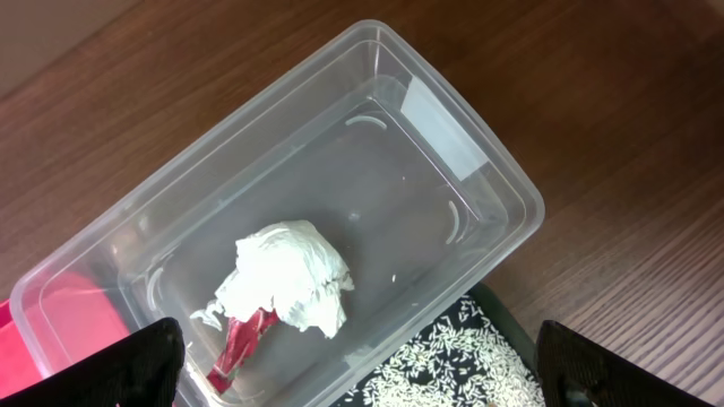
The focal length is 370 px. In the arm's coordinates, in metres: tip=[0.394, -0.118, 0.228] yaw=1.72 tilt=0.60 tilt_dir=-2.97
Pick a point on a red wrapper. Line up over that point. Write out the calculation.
Red wrapper: at (247, 331)
Where the gripper would land: (363, 287)
Offset right in the picture: about -0.095 m
Offset up in the picture: about -0.035 m
Picture right, in the arm's axes = (cos(yaw), sin(yaw)) = (cos(1.72), sin(1.72)) = (-0.149, 0.989)
Picture up, in the arm's axes = (-sin(yaw), cos(yaw)) = (-0.989, -0.149)
Move = offset right * picture right + offset up * picture up = -0.095 * (-0.149, 0.989) + (-0.035) * (-0.989, -0.149) = (0.049, -0.089) m
New position = tip + move = (0.394, -0.118) + (0.049, -0.089) = (0.443, -0.207) m
Distance to move = sqrt(0.049^2 + (-0.089)^2) = 0.102 m
Lined up already (within 0.02 m)? 0.102 >= 0.02, so no
